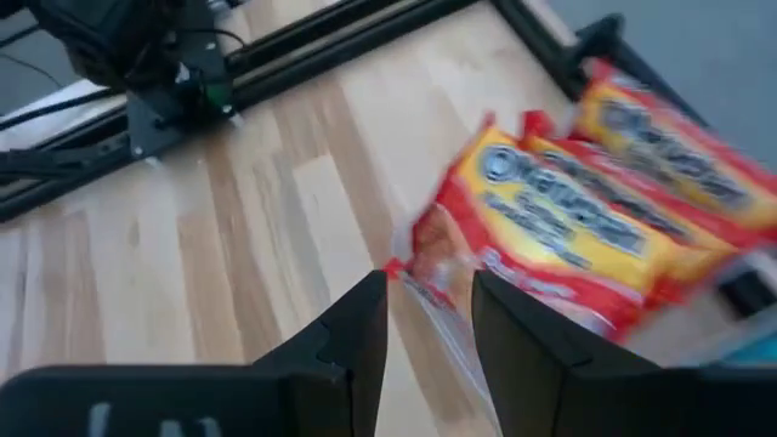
How deep is the red packets at (583, 231) relative to the fingertips, in the gripper's pointing direction? In inches, please. Digits only.
3.7

From the wrist camera view, is the red packets at (583, 231) on the gripper's left side?
No

